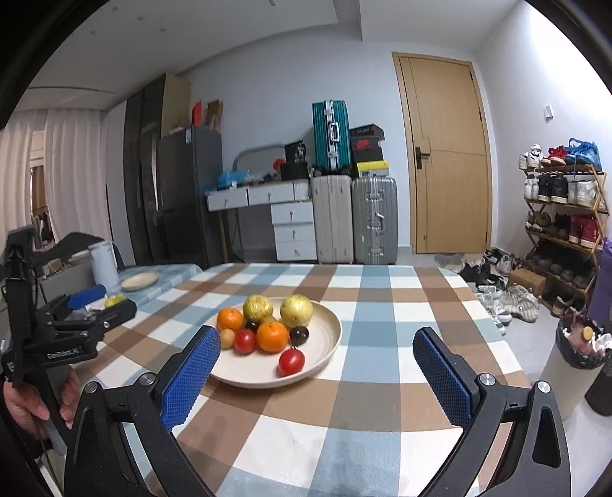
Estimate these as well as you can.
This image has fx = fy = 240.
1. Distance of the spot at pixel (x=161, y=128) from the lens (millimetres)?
Maybe 1856 mm.
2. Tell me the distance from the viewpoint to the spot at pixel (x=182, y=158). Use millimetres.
It's 1888 mm away.
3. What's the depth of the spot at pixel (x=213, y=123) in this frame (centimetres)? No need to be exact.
The camera is 216 cm from the spot at pixel (x=213, y=123).
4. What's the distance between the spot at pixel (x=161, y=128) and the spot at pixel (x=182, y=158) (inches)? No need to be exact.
About 24 in.
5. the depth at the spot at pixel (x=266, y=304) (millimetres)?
It's roughly 345 mm from the lens.
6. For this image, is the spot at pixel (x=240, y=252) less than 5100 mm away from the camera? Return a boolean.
true
